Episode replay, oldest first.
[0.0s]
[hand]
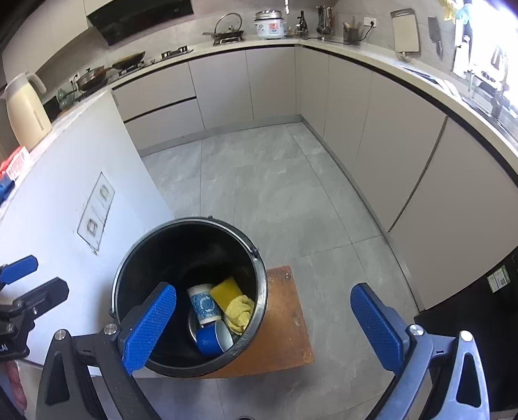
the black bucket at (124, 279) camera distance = 27 cm
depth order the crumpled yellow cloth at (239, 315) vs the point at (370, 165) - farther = the point at (370, 165)
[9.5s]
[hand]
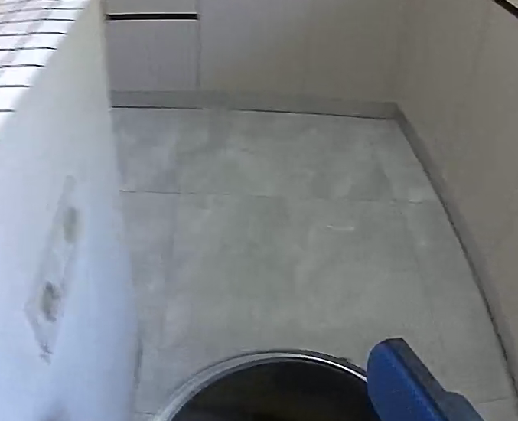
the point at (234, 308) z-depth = 121 cm
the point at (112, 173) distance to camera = 71 cm
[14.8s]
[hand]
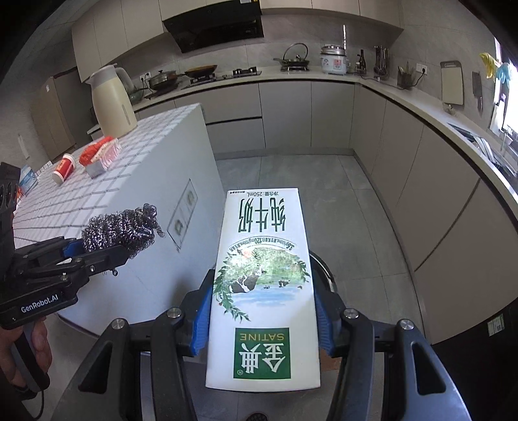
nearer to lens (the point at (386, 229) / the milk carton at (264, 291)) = the milk carton at (264, 291)
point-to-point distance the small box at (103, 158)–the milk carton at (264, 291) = 42 cm
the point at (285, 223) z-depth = 12 cm
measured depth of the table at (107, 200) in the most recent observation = 23 cm
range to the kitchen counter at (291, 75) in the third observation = 125 cm
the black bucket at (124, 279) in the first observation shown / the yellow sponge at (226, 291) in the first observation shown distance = 21 cm
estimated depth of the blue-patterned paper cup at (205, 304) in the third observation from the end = 40 cm
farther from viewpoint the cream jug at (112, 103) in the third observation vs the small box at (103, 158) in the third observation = the cream jug
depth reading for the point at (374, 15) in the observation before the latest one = 166 cm
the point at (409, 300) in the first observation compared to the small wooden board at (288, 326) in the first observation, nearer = the small wooden board at (288, 326) in the first observation
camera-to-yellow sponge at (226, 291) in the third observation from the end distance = 40 cm
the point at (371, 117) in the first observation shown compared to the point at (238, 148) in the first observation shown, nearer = the point at (371, 117) in the first observation shown
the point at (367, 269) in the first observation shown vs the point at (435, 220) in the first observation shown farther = the point at (367, 269) in the first observation shown
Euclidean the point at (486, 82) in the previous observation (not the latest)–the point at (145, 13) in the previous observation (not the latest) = 120 cm
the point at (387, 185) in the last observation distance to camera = 114 cm
